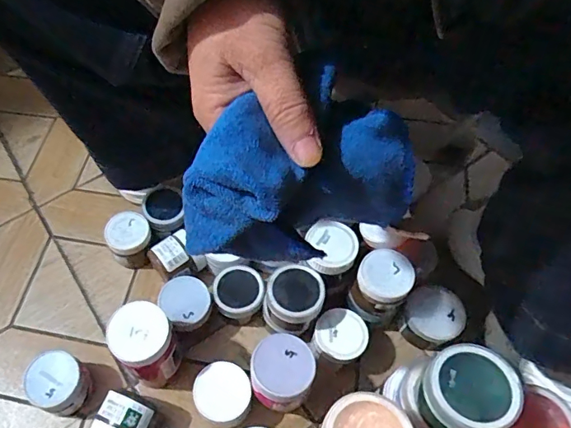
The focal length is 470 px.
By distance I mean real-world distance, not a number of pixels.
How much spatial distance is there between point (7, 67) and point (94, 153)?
1.150 feet

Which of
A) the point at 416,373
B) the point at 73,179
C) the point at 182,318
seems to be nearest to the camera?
the point at 416,373

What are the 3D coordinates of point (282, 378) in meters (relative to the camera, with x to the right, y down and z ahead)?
(-0.004, 0.152, 0.434)

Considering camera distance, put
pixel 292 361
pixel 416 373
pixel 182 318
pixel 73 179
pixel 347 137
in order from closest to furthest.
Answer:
pixel 347 137 < pixel 416 373 < pixel 292 361 < pixel 182 318 < pixel 73 179

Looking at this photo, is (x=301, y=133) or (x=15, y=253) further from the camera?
(x=15, y=253)

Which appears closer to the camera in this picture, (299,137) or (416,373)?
(299,137)

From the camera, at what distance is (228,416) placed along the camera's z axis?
1.526 feet

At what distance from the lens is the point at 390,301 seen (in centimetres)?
50.6

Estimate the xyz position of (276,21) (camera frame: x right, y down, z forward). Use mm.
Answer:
(-5, -93, 231)

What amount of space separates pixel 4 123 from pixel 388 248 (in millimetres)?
579

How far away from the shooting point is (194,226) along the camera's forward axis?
22.7 cm

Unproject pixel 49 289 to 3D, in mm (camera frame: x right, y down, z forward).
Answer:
(-299, 96, 565)

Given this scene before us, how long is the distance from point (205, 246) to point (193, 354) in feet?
1.159

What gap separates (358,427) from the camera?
329 millimetres

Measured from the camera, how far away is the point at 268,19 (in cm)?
22.8

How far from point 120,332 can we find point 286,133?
0.987ft

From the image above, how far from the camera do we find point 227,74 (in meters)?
0.237

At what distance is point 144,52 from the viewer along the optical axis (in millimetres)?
480

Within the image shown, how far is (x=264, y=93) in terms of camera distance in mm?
233

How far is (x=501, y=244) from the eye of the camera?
43.5cm

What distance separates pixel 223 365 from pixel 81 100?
11.94 inches

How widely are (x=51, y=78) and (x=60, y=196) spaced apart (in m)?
0.276

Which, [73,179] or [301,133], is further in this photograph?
[73,179]
